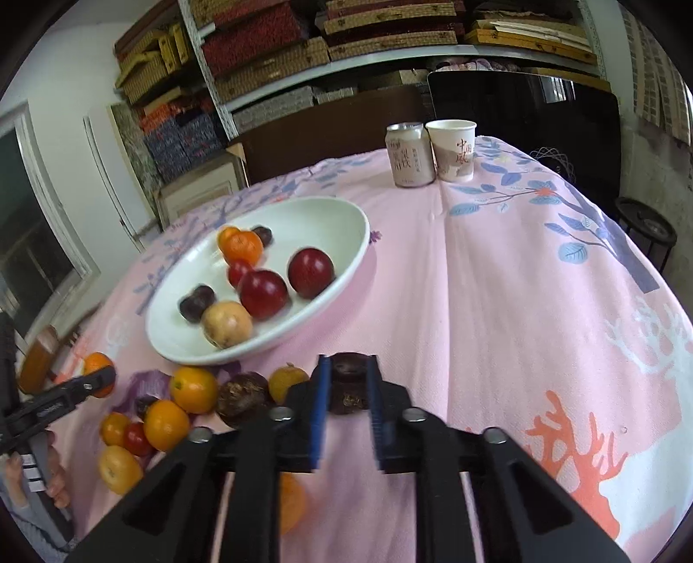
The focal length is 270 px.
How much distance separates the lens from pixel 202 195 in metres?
1.163

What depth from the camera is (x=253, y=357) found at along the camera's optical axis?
0.644 feet

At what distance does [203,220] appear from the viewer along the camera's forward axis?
0.516 m

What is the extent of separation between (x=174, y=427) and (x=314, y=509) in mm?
109

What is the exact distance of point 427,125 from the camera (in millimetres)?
312

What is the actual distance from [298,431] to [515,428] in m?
0.112

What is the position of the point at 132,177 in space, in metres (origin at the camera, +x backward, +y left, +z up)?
(-1.067, 1.209, 0.613)

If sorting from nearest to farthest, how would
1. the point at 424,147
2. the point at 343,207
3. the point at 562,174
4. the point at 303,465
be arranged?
the point at 303,465 < the point at 343,207 < the point at 424,147 < the point at 562,174

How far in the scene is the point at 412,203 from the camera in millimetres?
319

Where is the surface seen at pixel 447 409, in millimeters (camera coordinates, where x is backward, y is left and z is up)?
(-126, -55, -69)

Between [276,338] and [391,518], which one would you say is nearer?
[391,518]

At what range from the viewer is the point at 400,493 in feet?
0.322

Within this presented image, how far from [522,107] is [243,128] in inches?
88.55

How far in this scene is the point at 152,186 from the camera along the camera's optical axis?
1225 millimetres

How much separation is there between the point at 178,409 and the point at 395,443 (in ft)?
0.535

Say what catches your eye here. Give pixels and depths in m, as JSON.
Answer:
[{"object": "loose fruits", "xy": [181, 403], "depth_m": 0.147}, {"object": "can", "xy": [410, 156], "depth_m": 0.328}, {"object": "dark purple fruit", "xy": [349, 382], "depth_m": 0.110}]

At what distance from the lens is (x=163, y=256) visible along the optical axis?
46.0cm

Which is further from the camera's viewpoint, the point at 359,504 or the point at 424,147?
the point at 424,147
